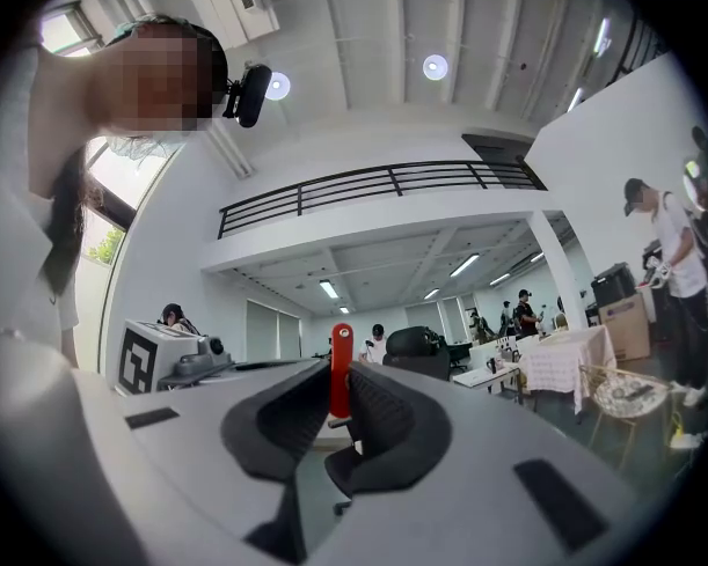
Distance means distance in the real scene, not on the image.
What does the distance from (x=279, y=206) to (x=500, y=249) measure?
4.874 metres

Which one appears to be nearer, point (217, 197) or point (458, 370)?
point (217, 197)

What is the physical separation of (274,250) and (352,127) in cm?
321.7

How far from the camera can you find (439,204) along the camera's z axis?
2.009m

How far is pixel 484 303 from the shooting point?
5184 mm

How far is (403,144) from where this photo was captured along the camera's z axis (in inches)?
110.35

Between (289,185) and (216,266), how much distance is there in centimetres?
173.3

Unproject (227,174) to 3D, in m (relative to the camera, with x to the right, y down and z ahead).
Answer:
(-2.620, -2.271, 2.781)

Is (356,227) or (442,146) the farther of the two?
(442,146)

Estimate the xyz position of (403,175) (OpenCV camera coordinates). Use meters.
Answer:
(0.808, -1.717, 2.483)

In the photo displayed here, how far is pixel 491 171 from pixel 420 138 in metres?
1.571

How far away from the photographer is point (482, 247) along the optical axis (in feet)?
10.979

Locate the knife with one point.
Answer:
[341, 372]

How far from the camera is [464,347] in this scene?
15.563ft

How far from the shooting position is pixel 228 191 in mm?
2856

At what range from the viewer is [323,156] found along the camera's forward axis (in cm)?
281.3

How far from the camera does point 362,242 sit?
2.681m

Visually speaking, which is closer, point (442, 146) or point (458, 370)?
point (442, 146)
